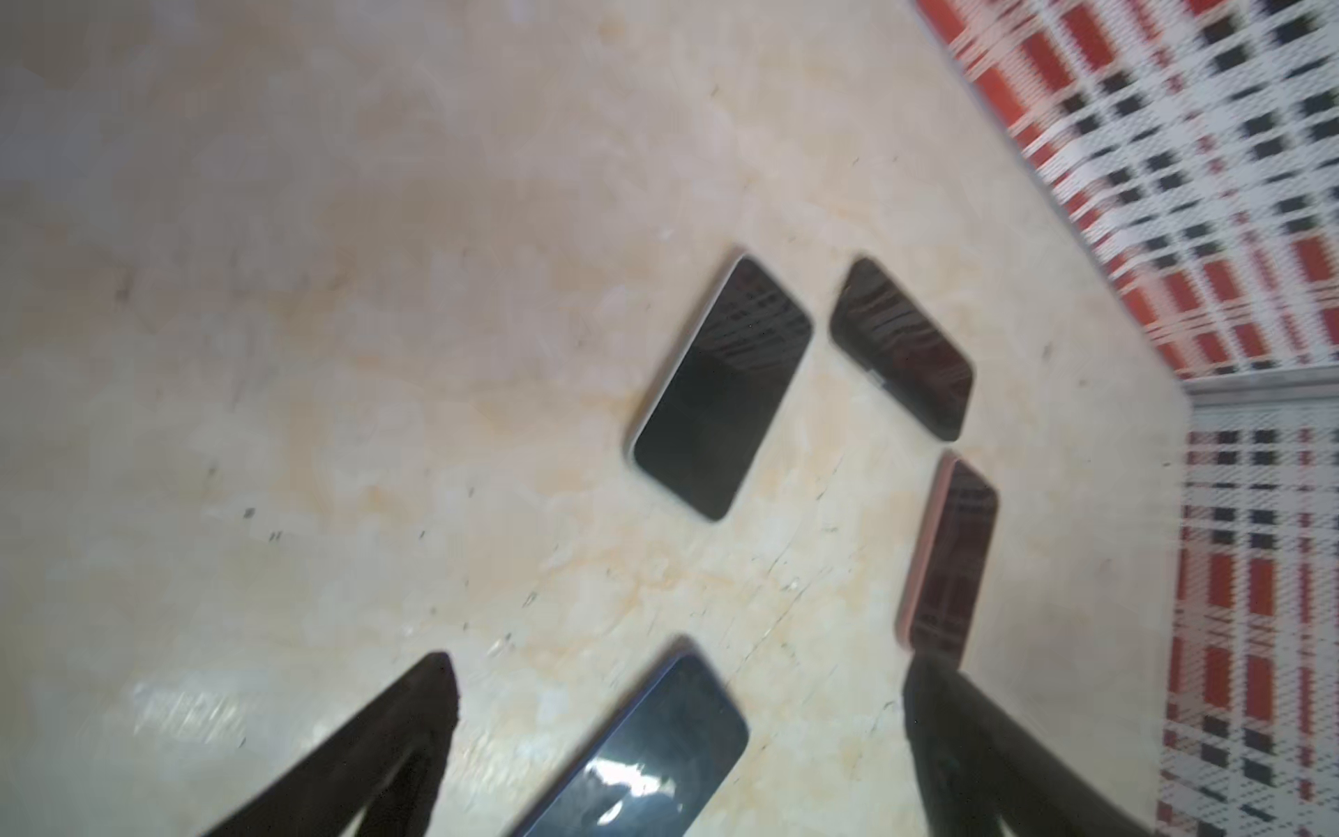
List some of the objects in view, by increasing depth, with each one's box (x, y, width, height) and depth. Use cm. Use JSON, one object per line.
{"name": "smartphone", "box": [513, 650, 236, 187], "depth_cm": 24.5}
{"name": "smartphone", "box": [628, 255, 184, 266], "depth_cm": 27.0}
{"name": "smartphone", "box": [830, 258, 144, 184], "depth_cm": 34.8}
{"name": "smartphone", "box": [896, 451, 103, 216], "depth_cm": 36.0}

